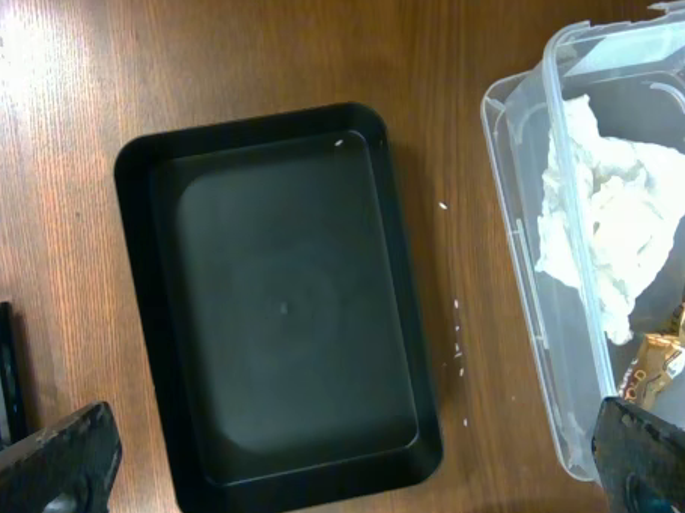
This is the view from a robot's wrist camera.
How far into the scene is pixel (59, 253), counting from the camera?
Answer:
36.7 cm
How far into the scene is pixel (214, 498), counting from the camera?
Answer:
37.1 cm
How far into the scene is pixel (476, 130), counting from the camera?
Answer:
38.4 cm
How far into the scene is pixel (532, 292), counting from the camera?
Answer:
38.3 cm
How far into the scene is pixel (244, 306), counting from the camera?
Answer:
37.7 cm
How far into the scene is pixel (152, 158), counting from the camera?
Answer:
36.7 cm
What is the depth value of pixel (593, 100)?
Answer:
38.7 cm
